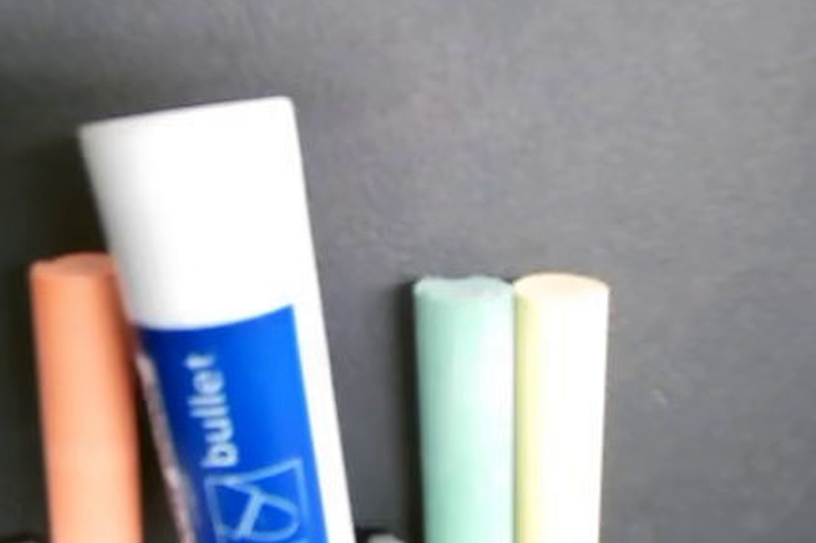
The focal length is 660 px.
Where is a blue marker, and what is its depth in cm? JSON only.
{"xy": [198, 187], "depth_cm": 5.1}
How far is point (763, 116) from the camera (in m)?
0.065
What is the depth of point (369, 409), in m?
0.075
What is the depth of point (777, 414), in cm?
7.6
